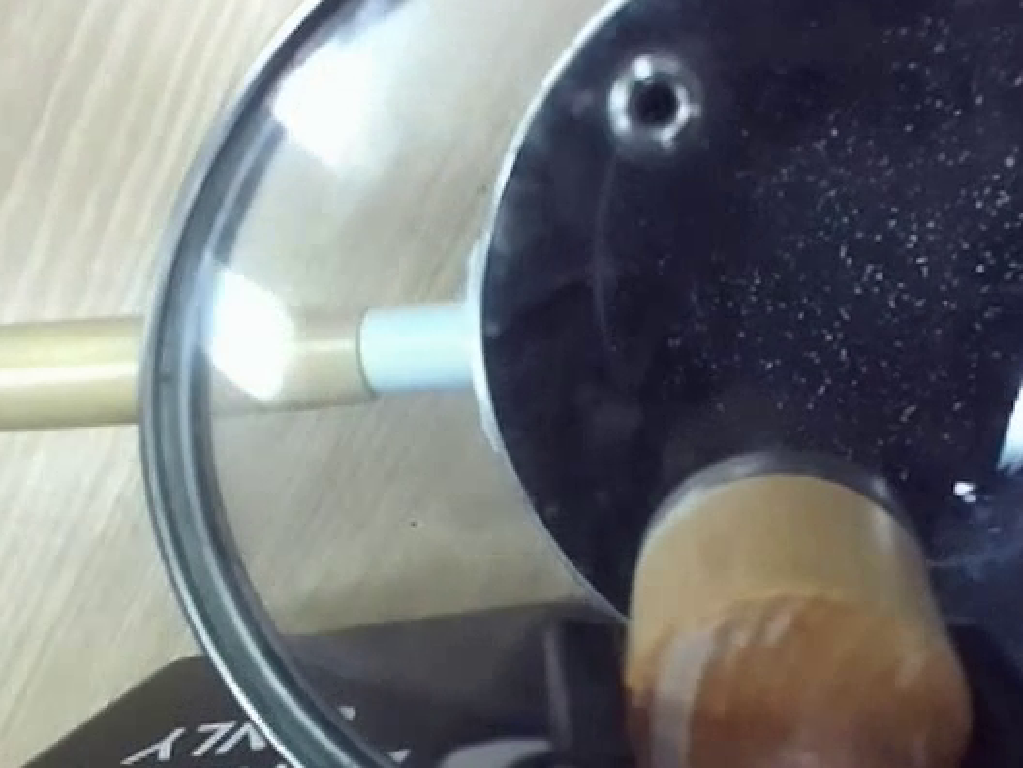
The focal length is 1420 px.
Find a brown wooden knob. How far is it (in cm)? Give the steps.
Position in the image: (795, 672)
Edges: (626, 656), (956, 656)
Size in the image = 956 - 626 = 330 px
Actual size ~ 3.5 cm
Distance from the camera = focal length * actual size / size in the image = 1420 * 3.5 / 330 = 15.1 cm
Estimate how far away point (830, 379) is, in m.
0.182
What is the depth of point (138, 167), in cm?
39.6
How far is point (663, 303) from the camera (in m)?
0.182
